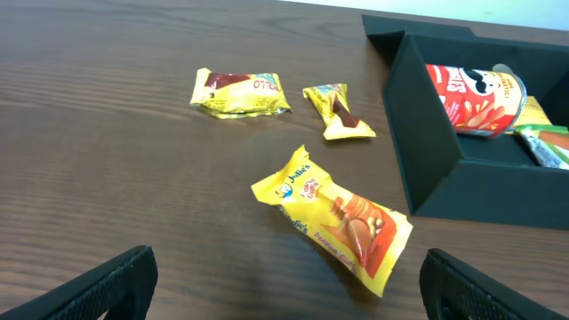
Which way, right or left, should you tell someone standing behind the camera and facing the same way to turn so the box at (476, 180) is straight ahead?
right

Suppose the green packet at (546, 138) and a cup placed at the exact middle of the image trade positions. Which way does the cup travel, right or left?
right

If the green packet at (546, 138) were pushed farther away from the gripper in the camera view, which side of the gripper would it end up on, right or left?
right

